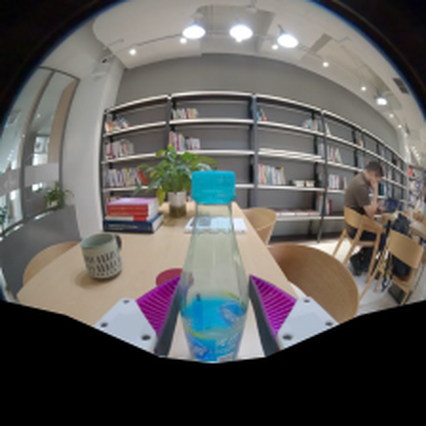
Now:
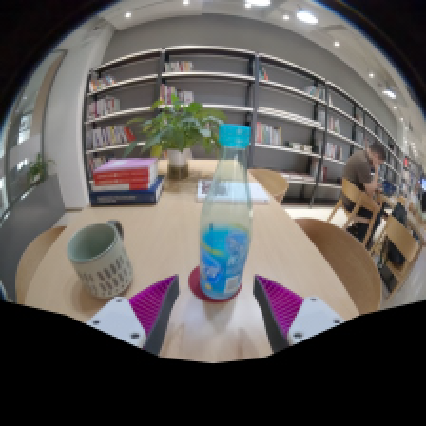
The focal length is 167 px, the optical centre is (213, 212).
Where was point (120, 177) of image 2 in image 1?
[126, 211]
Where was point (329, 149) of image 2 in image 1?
[333, 181]
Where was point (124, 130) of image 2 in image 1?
[138, 173]
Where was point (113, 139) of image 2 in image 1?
[128, 181]
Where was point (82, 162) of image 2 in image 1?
[99, 199]
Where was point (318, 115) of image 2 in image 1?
[318, 148]
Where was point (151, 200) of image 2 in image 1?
[148, 230]
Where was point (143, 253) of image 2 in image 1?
[133, 261]
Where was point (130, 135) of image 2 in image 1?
[143, 179]
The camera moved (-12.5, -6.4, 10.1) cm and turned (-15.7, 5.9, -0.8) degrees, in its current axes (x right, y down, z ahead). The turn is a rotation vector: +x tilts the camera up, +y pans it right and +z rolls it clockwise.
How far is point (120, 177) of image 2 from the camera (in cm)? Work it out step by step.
In image 1: (126, 211)
Lens distortion: too large to triangulate
Estimated depth ≈ 44.9 cm
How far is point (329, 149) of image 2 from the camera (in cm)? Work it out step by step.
In image 1: (333, 181)
Lens distortion: too large to triangulate
Estimated depth ≈ 193.9 cm
